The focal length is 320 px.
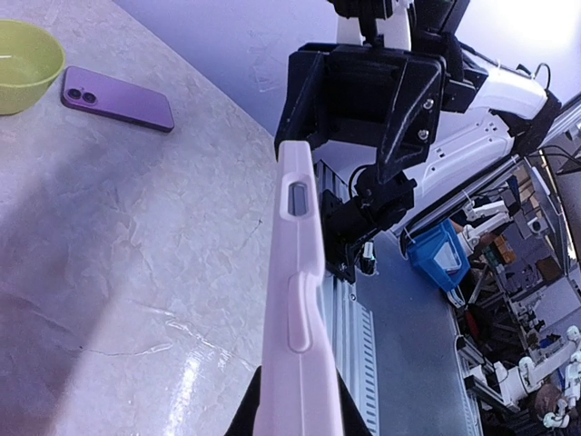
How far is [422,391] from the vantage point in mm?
443

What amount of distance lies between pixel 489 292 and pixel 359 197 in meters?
3.647

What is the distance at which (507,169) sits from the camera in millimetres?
625

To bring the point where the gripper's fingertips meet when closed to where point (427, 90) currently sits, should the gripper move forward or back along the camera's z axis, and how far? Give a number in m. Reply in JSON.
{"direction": "forward", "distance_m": 0.063}

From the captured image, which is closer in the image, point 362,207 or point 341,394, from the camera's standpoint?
point 341,394

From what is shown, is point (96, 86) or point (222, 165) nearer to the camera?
point (96, 86)

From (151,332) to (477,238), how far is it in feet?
4.425

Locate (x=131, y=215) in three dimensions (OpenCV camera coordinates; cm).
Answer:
(-14.1, -0.2, 25.9)

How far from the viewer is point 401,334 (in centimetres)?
49.9

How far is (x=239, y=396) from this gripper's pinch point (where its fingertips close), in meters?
0.174

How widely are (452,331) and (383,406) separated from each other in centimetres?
47.7

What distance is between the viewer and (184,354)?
22.3cm

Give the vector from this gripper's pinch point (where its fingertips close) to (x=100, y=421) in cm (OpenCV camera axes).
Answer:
(-12.0, 7.5, 5.2)

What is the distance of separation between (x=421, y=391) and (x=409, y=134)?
0.441 meters

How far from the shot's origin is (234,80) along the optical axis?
0.605 m

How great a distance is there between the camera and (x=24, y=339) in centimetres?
13.9

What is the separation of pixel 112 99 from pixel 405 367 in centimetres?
54.8

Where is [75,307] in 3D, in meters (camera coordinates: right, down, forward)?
(-0.147, 0.061, 0.179)

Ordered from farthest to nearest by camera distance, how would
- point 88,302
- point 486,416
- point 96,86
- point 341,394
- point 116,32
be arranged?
point 486,416, point 116,32, point 96,86, point 88,302, point 341,394

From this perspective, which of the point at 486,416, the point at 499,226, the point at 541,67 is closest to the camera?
the point at 541,67

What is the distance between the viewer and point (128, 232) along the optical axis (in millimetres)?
249

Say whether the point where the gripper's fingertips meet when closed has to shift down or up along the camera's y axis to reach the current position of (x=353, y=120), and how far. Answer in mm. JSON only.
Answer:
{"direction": "up", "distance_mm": 117}

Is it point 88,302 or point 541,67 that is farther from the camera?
point 541,67

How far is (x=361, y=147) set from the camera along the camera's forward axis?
70.3 cm

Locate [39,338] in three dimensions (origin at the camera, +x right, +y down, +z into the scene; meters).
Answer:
(-0.158, 0.075, 0.147)

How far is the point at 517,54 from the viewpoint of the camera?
0.504m

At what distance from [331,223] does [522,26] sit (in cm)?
58.4
